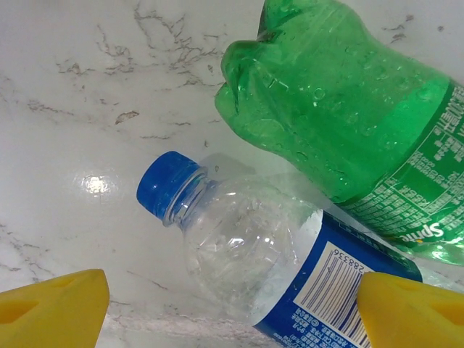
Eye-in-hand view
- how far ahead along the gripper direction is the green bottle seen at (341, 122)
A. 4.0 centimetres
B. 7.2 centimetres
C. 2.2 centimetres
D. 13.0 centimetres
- C.
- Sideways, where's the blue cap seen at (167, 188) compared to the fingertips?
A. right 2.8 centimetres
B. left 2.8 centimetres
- B.
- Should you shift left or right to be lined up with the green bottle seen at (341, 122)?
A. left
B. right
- B.
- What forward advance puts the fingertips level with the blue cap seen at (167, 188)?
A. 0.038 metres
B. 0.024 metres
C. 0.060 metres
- A.
